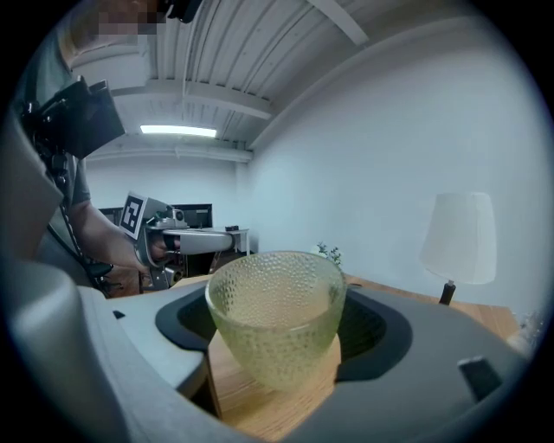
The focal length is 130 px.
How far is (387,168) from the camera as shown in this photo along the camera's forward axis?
621 millimetres

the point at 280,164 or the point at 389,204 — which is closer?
the point at 389,204

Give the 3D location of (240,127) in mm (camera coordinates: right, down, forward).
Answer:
(-644, -1586, 1977)

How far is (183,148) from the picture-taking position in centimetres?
167.5

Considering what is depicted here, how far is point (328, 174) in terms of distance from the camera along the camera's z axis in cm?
99.8

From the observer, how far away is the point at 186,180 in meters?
2.204

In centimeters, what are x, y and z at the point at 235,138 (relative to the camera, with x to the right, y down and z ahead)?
(-84.3, -159.6, 232.7)

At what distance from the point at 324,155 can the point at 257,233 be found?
5.319 feet

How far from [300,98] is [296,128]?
326 mm

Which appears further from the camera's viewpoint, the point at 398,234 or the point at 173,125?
the point at 173,125

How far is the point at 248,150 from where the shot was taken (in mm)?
2263

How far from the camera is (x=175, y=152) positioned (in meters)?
1.702

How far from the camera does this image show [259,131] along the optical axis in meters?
1.783

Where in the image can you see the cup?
(275, 325)

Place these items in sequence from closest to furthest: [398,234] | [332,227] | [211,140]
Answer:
1. [398,234]
2. [332,227]
3. [211,140]

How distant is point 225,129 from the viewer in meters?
1.969

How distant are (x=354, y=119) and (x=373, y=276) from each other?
1.103 meters

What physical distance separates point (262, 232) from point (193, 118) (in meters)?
2.123
